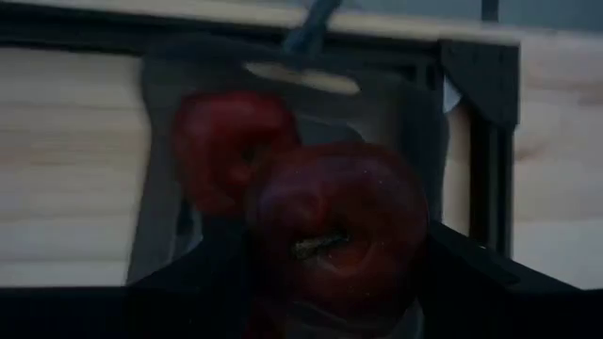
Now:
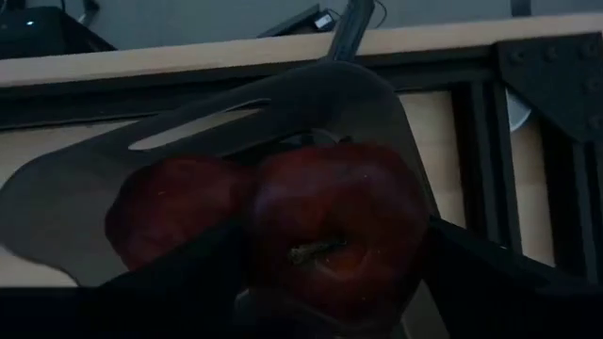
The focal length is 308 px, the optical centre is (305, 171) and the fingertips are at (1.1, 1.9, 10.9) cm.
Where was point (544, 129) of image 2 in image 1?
[471, 112]
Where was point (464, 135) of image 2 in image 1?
[408, 109]
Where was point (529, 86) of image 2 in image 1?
[462, 77]
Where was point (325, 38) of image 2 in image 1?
[297, 10]
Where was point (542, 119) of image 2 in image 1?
[470, 104]
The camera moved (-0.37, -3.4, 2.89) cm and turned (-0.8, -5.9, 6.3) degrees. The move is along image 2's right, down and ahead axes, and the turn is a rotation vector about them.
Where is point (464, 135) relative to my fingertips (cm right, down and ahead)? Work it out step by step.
Match in image 1: (408, 109)
Lens distortion: small
Corrected for the turn = (408, 109) rotated by (0.8, 5.9, -6.3) degrees = (437, 89)
Shift in y = 89 − 135 = -46 px
Pixels from centre = 89 − 171 = -82 px
Depth = (focal length × move down − pixels from centre × move ahead) / shift = (308 × (-3.4) − (-82) × 2.89) / (-46) = (-1047.2 − (-236.98)) / (-46) = -810.22 / (-46) = 17.6 cm
Right of the camera ≈ 9.2 cm
Down from the camera ≈ -2.1 cm
Offset = (right, down, depth) − fingertips = (9.2, -2.1, 17.6) − (1.1, 1.9, 10.9) = (8.1, -4.0, 6.7) cm
Between the fingers? no
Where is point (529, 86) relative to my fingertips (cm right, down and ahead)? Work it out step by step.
Match in image 1: (462, 77)
Lens distortion: small
Corrected for the turn = (462, 77) rotated by (0.8, 5.9, -6.3) degrees = (493, 47)
Shift in y = 47 − 86 = -39 px
Pixels from centre = 47 − 171 = -124 px
Depth = (focal length × move down − pixels from centre × move ahead) / shift = (308 × (-3.4) − (-124) × 2.89) / (-39) = (-1047.2 − (-358.36)) / (-39) = -688.84 / (-39) = 17.7 cm
Right of the camera ≈ 13.1 cm
Down from the camera ≈ -4.9 cm
Offset = (right, down, depth) − fingertips = (13.1, -4.9, 17.7) − (1.1, 1.9, 10.9) = (12.0, -6.8, 6.8) cm
Between the fingers? no
